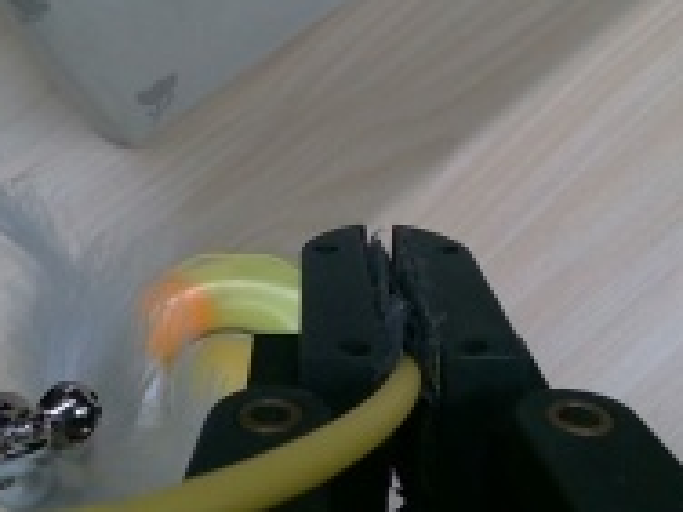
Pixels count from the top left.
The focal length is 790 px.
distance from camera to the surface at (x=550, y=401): 7.7 centimetres.
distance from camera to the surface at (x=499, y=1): 36.4 centimetres.
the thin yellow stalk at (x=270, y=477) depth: 6.5 centimetres.
